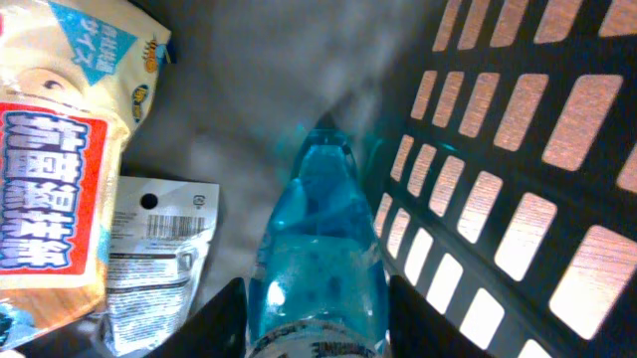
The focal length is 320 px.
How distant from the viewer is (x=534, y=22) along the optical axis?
11.1cm

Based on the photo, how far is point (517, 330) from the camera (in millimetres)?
95

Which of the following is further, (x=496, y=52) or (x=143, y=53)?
(x=143, y=53)

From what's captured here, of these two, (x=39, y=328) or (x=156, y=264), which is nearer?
(x=39, y=328)

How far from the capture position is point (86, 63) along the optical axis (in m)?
0.13

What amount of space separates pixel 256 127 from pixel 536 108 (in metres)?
0.14

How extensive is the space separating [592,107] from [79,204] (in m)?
0.20

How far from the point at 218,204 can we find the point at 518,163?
0.17 metres

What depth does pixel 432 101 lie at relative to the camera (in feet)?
0.54

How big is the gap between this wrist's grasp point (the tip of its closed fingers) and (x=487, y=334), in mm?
60

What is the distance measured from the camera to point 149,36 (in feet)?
0.50

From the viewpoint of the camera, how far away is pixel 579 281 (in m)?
0.08

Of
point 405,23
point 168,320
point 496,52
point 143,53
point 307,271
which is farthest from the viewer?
point 168,320

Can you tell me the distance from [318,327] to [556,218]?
7.3cm

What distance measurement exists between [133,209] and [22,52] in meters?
0.10

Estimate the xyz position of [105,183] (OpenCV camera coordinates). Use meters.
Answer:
(-0.105, 0.002, 0.157)

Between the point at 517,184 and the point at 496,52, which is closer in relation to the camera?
the point at 517,184

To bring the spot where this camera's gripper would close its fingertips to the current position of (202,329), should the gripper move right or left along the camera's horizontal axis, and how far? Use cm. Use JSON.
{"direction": "left", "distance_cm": 2.2}

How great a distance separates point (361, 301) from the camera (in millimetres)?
84

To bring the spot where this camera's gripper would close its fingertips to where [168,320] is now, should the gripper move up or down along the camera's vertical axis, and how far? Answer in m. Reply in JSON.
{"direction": "down", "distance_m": 0.059}

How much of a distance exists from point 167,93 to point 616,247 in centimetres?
20.3

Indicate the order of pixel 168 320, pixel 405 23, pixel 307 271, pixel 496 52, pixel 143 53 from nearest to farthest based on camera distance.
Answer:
pixel 307 271
pixel 496 52
pixel 143 53
pixel 405 23
pixel 168 320

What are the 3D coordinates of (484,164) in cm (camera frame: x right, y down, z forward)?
(6.3, -0.6, 12.2)

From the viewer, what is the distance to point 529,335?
9.1 centimetres

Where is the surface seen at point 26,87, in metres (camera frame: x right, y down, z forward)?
(-0.115, -0.036, 0.125)

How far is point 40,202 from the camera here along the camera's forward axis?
0.15 m

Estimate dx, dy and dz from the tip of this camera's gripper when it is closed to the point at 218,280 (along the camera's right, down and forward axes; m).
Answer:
(-0.071, 0.038, 0.133)
